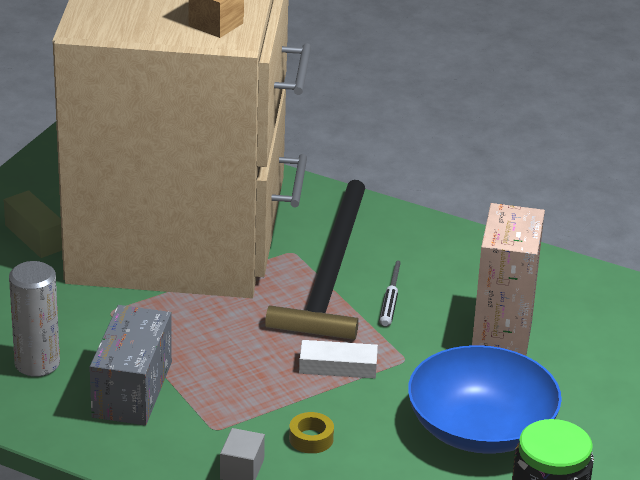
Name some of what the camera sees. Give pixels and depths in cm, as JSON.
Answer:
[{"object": "hammer", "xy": [325, 280], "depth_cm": 252.1}, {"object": "block", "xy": [338, 359], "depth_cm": 239.5}]

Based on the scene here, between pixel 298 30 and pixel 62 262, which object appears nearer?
pixel 62 262

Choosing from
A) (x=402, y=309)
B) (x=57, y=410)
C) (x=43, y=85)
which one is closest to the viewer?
(x=57, y=410)

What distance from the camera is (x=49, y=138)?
2.824 meters

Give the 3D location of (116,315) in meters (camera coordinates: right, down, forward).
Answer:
(-0.236, 0.088, 2.364)

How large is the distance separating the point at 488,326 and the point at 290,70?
219.2 cm

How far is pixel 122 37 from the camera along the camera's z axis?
236.6 centimetres

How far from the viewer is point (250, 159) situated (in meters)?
2.414

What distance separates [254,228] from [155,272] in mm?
143

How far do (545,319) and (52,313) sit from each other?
2.001ft

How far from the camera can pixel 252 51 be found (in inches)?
92.45

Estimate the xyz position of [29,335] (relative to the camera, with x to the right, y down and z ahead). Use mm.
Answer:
(-335, 110, 2347)

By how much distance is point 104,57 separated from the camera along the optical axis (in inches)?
92.64

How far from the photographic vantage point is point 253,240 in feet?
8.133

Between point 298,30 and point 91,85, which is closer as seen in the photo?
point 91,85

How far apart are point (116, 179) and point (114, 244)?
9.5cm

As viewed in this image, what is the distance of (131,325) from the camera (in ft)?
7.706

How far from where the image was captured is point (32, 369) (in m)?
2.375
